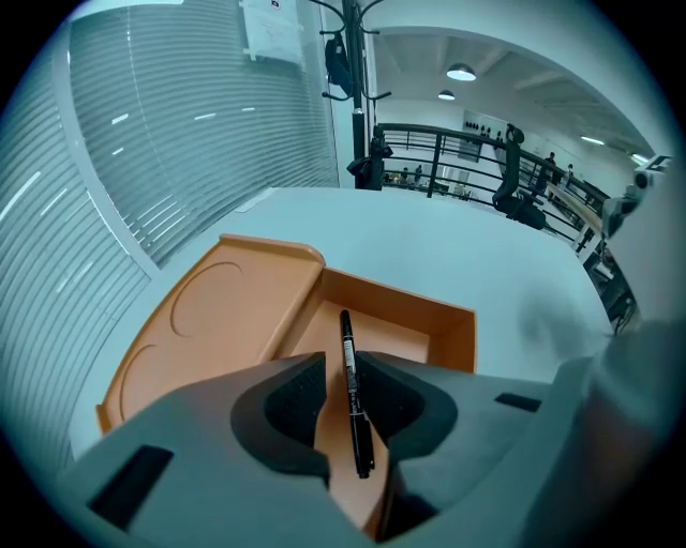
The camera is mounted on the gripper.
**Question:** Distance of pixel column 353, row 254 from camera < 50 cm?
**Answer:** Yes.

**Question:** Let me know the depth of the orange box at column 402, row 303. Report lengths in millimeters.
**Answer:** Around 129 mm.

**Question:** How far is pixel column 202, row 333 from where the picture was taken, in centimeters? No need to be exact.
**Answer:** Around 10 cm.

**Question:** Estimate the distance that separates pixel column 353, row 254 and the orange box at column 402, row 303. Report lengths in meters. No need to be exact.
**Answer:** Around 0.13 m.

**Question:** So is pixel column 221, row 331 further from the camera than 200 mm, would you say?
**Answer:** No.

